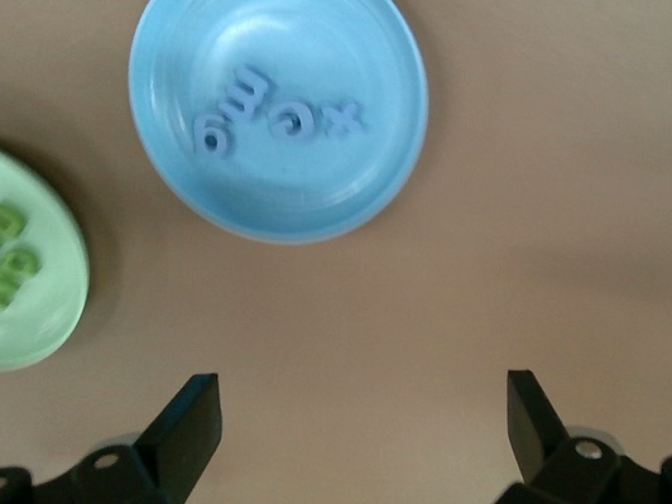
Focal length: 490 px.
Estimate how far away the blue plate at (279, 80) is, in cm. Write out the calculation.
Real span ≈ 19.5 cm
Opposite edges: (130, 90), (426, 90)
Apparent span = 426 − 130 = 296 px
Distance from the camera = focal length × real span ÷ apparent span = 490 × 19.5 ÷ 296 = 32.3 cm
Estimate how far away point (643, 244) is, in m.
0.373
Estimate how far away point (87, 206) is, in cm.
38.0
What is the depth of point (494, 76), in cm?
33.6
